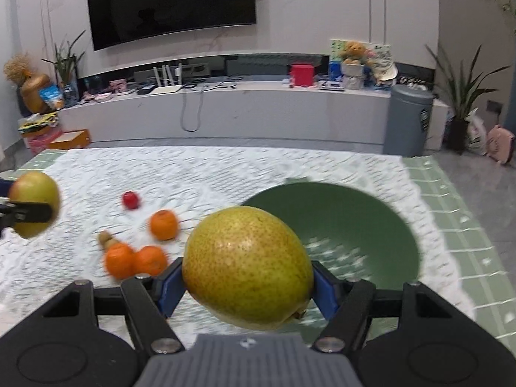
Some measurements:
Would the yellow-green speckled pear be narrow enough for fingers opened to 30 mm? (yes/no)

No

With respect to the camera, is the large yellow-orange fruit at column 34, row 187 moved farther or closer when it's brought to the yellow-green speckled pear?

Closer

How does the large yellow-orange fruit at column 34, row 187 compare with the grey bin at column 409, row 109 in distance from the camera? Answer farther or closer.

Closer

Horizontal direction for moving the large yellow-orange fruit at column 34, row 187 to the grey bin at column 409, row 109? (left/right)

Right

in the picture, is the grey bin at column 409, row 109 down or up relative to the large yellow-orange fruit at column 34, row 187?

Up

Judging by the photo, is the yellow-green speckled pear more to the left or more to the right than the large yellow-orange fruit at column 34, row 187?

Right

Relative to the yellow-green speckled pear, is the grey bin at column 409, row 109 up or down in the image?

Up

